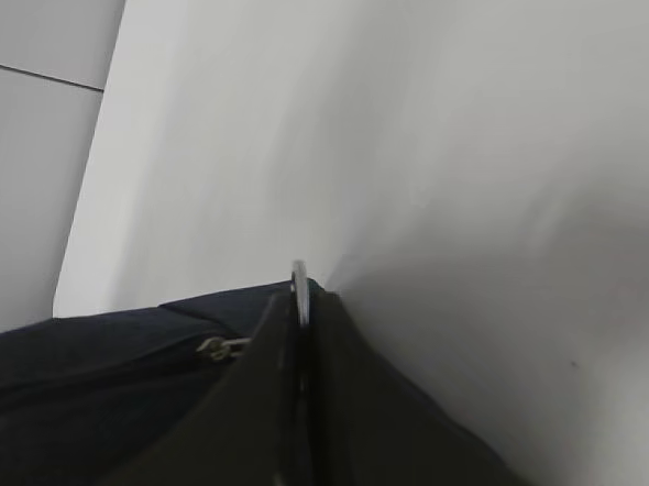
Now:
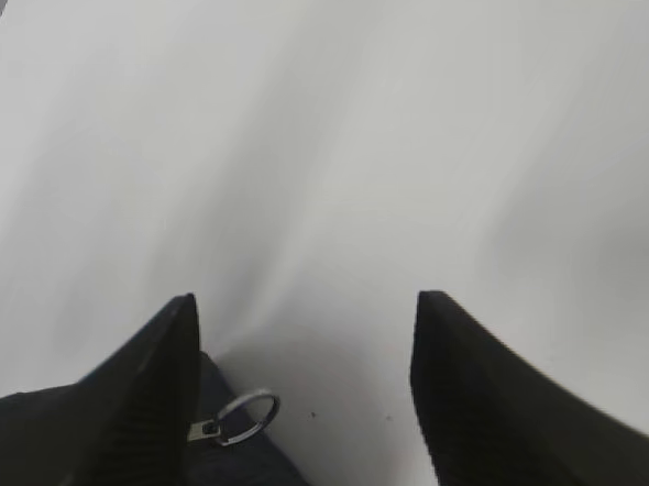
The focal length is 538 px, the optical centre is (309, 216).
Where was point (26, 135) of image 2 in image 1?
[149, 88]
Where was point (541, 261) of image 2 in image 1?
out of view
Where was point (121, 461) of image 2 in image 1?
on the gripper
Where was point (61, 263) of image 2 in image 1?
[180, 209]
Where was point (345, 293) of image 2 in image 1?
[469, 210]
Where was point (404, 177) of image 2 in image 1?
[547, 40]
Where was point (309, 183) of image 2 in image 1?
[418, 76]
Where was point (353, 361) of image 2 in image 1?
[482, 298]
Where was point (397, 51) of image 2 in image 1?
out of view
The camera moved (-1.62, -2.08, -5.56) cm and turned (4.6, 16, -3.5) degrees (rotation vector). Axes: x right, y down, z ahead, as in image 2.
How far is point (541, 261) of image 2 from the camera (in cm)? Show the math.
In image 1: out of view, so can't triangulate
Estimated depth ≈ 20.4 cm
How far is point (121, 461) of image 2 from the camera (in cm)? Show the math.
In image 1: it moves with the camera, so can't triangulate
Estimated depth ≈ 7.3 cm
